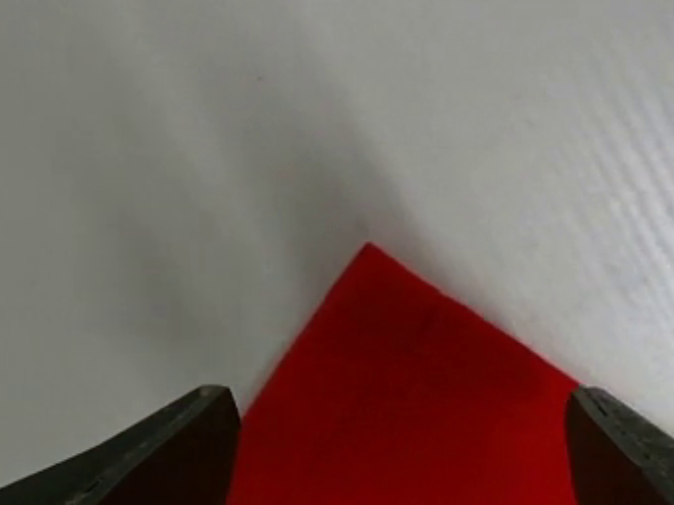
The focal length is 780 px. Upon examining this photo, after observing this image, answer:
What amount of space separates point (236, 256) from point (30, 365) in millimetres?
49

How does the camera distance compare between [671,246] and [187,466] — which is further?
[671,246]

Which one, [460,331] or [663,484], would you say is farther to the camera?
[460,331]

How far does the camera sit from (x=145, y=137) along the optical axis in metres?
0.16

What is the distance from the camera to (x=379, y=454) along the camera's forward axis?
166 millimetres

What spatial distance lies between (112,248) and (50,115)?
2.8 cm

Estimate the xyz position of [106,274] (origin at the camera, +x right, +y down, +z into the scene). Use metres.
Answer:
(-0.046, 0.005, 0.163)

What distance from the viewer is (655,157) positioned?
155 mm

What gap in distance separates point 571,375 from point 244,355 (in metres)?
0.07

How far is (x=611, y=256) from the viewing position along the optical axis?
159mm

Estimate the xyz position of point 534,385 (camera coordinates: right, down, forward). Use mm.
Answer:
(42, 29, 162)

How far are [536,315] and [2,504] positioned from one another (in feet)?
0.35

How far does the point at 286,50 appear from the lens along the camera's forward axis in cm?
15.5

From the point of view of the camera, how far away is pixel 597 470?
11.6cm

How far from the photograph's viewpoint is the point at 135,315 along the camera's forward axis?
0.16 m

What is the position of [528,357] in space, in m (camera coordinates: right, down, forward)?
(0.041, 0.022, 0.161)

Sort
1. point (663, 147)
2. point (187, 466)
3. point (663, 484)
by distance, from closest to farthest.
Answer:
1. point (663, 484)
2. point (187, 466)
3. point (663, 147)

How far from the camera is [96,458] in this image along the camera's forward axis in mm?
107

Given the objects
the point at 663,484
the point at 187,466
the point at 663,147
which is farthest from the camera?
the point at 663,147

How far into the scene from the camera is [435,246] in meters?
0.16

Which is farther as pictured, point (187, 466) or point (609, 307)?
point (609, 307)

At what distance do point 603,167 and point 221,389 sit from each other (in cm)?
8.8

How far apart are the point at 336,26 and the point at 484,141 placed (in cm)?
3.6
